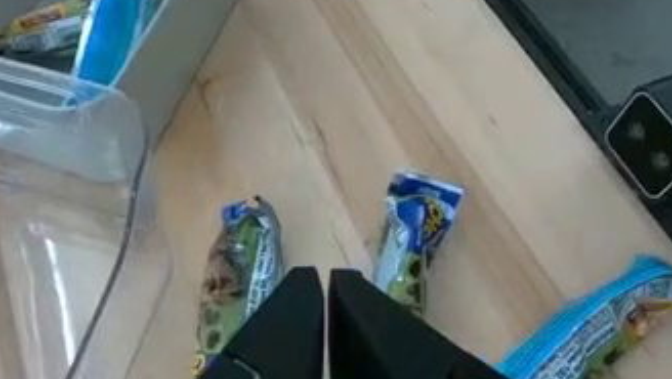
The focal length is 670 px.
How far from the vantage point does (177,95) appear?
372 mm

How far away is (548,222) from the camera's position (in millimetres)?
347

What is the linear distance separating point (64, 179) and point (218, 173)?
0.087m

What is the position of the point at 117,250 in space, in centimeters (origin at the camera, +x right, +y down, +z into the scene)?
(-11.4, 3.2, 33.7)

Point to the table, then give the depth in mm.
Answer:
[380,72], 396 mm

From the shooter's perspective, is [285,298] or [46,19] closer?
[285,298]

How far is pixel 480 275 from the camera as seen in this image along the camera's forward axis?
336mm

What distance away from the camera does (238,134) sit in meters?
0.374

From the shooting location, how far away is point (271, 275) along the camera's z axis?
0.319 m

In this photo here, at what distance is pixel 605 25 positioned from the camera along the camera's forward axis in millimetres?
1514

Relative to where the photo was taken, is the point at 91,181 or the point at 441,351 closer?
the point at 441,351

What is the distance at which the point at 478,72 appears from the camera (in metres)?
0.396

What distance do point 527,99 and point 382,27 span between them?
9.6cm

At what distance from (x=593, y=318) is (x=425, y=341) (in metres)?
0.243

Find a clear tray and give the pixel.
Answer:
(23,287)

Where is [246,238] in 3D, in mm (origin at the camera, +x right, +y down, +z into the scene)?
(-44, 24, 319)

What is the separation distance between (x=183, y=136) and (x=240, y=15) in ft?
0.312

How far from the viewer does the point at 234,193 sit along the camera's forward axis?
355mm

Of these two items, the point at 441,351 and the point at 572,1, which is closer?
the point at 441,351
